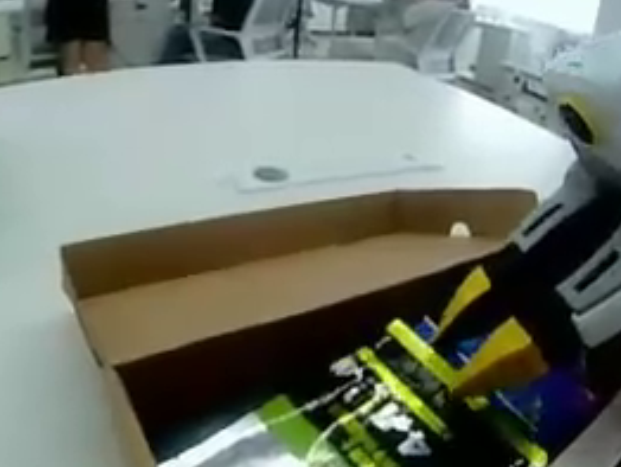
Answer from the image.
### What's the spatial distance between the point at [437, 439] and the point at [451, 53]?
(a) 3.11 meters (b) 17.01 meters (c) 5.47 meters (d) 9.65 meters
(a) 3.11 meters

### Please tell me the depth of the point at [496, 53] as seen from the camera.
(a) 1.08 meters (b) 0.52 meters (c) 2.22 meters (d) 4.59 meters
(d) 4.59 meters

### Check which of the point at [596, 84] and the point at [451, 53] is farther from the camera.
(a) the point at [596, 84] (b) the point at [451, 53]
(b) the point at [451, 53]

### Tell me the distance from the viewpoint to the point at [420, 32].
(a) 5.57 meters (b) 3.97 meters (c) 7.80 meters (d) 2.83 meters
(d) 2.83 meters

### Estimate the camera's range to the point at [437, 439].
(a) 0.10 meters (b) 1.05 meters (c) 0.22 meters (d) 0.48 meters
(c) 0.22 meters

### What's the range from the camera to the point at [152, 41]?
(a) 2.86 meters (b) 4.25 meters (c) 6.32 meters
(a) 2.86 meters

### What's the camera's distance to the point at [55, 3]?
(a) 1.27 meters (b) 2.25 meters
(b) 2.25 meters

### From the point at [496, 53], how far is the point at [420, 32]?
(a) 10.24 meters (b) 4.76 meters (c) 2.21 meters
(c) 2.21 meters

